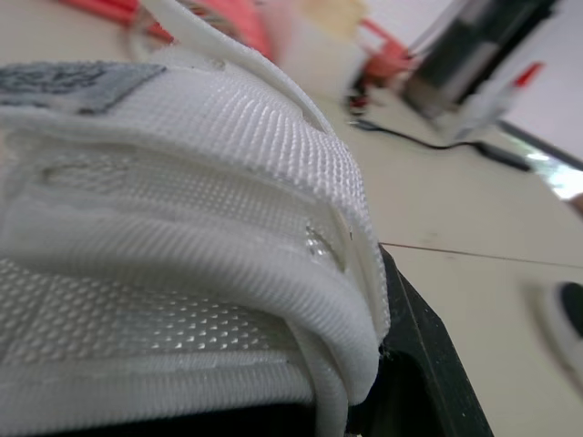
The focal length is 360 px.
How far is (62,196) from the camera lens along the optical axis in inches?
2.07

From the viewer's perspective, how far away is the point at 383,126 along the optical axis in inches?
17.83

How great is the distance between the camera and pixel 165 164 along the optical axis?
54mm

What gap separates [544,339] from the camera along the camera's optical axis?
0.288 metres

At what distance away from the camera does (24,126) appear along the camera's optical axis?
0.159 feet

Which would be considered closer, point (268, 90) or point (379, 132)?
point (268, 90)

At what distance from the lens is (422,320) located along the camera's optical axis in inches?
2.54

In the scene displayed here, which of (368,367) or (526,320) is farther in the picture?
(526,320)

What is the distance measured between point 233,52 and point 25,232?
0.168 feet

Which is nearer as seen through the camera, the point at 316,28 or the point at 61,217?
the point at 61,217

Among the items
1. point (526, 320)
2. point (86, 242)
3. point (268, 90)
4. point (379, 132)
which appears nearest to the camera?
point (86, 242)

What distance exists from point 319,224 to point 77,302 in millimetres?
40

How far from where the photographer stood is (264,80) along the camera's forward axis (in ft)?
0.245

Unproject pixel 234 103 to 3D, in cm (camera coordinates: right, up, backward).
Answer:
(-1.0, 2.0, -6.0)

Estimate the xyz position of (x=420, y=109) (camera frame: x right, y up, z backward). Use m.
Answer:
(0.188, 0.164, -0.526)

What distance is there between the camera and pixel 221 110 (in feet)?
0.188

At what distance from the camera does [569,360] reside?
0.250 metres

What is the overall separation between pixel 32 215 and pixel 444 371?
6.8cm

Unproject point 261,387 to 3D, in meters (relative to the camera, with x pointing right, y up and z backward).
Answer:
(-0.004, -0.024, -0.052)

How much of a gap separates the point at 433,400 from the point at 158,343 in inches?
1.64

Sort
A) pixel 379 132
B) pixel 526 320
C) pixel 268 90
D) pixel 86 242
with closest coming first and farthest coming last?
pixel 86 242
pixel 268 90
pixel 526 320
pixel 379 132
